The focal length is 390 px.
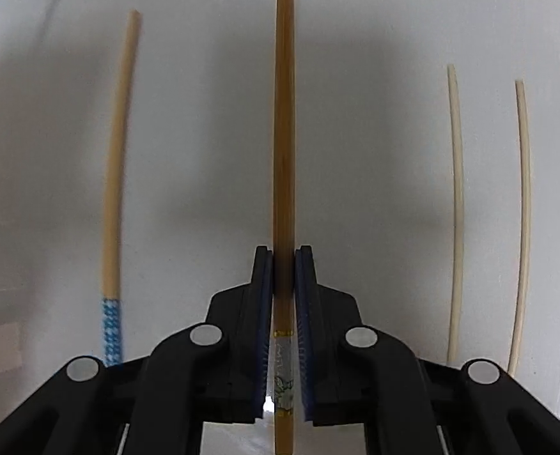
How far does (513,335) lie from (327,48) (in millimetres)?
189

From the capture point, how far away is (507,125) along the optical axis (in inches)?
7.43

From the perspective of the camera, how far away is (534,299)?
0.606 feet

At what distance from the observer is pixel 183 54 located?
0.200 meters

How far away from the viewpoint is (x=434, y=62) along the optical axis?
19.2cm

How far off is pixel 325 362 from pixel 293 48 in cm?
16.6

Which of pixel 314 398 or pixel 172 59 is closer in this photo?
pixel 314 398

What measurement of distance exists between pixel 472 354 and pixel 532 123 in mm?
134

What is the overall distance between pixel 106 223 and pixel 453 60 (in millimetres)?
212

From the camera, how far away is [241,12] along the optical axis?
0.653 feet

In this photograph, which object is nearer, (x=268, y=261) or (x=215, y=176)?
(x=268, y=261)

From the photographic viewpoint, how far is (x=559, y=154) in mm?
186

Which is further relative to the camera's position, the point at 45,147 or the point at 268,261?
the point at 45,147

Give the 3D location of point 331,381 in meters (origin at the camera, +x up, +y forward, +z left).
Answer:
(-0.032, 0.076, -0.010)

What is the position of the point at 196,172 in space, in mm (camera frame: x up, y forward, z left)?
(27, 197, 43)

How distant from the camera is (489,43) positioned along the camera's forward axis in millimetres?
191

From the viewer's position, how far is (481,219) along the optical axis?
188 millimetres
